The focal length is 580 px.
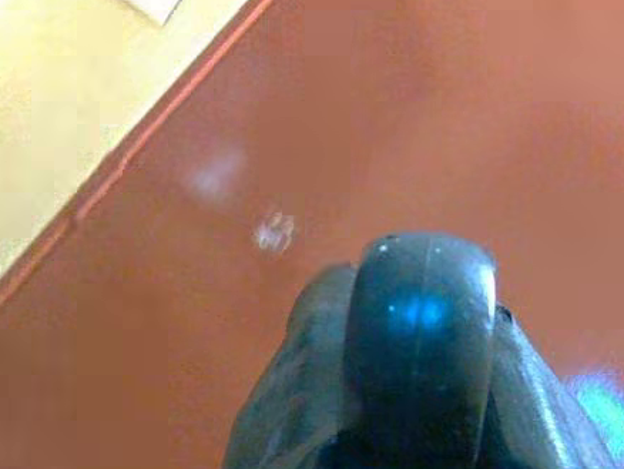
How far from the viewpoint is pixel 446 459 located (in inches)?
2.26

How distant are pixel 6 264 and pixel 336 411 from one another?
0.971 m

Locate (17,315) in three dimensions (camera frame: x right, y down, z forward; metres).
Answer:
(-0.440, 0.123, 0.894)

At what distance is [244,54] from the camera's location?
898mm

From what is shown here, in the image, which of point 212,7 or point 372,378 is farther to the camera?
point 212,7

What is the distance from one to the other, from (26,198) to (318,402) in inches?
38.41

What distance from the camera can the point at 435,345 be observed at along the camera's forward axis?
0.188 ft

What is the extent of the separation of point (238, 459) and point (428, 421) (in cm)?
2.4

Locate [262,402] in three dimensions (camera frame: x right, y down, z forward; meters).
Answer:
(-0.006, 0.021, 0.071)

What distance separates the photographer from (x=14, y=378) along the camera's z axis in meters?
0.873

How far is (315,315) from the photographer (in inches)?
3.01

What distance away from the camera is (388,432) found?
0.058m

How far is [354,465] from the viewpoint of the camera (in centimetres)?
5.9

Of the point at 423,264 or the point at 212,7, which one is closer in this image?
the point at 423,264

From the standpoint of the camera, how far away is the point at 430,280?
0.060 metres

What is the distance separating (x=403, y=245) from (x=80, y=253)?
899 mm

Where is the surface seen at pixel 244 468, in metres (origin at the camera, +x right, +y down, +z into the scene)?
(-0.008, 0.026, 0.065)

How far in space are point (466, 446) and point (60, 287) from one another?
918mm

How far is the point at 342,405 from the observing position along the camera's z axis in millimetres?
60

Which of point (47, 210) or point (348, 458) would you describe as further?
point (47, 210)
